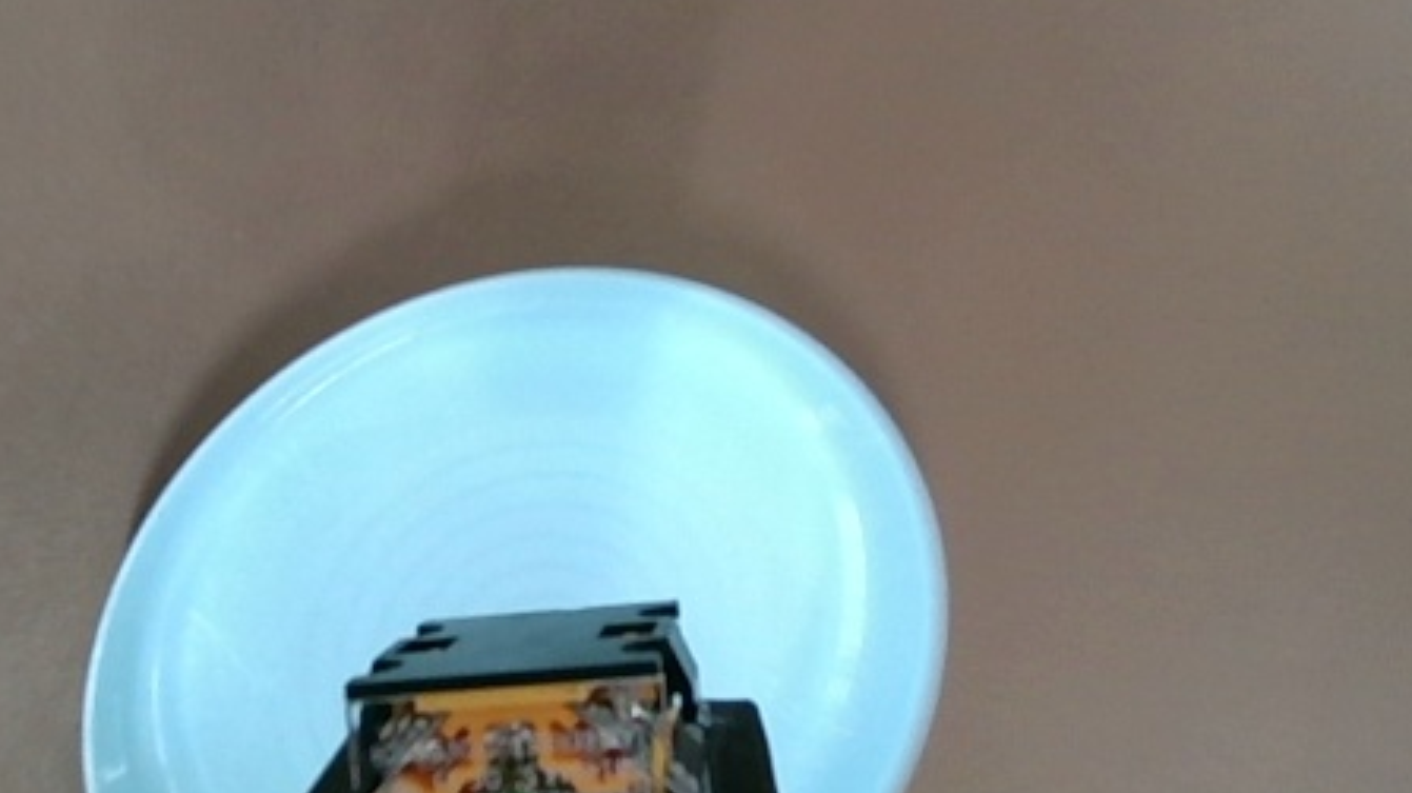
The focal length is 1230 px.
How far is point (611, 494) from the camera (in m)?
0.27
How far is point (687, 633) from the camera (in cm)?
28.6
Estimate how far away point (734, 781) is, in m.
0.14
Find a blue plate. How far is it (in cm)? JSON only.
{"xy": [557, 437], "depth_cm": 26.4}
